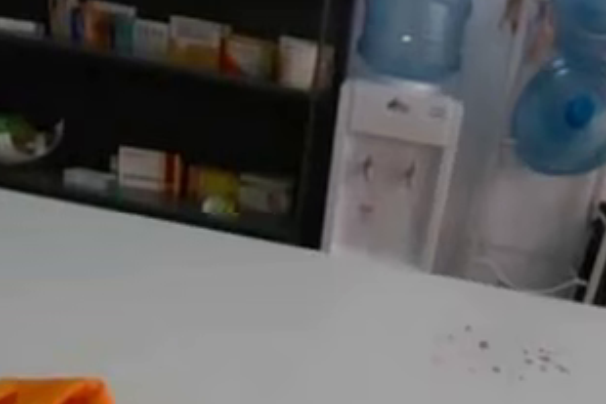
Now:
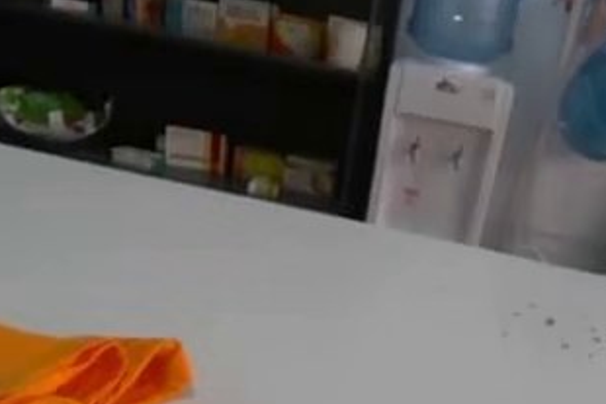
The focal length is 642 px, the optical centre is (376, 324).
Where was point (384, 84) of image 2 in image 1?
[335, 104]
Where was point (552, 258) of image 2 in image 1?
[508, 270]
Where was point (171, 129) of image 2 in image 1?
[124, 150]
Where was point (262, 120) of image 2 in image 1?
[217, 139]
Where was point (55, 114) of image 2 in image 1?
[4, 136]
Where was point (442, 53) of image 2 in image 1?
[393, 72]
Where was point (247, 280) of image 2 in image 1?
[183, 312]
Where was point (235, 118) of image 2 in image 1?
[189, 137]
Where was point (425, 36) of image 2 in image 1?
[375, 55]
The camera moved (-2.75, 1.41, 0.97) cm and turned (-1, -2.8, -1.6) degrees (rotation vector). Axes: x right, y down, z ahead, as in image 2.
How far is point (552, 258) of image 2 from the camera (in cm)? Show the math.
Same point in image 1: (508, 270)
Lens distortion: small
With the camera's turn undone = (508, 270) rotated by (1, 2.8, 1.6) degrees = (543, 262)
Shift in x = 543 - 552 = -9 px, too small to triangulate
Depth: about 201.0 cm
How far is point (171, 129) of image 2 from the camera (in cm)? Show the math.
Same point in image 1: (124, 150)
Lens distortion: small
With the camera's turn undone = (124, 150) rotated by (1, 2.8, 1.6) degrees = (163, 135)
Shift in x = 163 - 171 = -8 px, too small to triangulate
Depth: about 191.1 cm
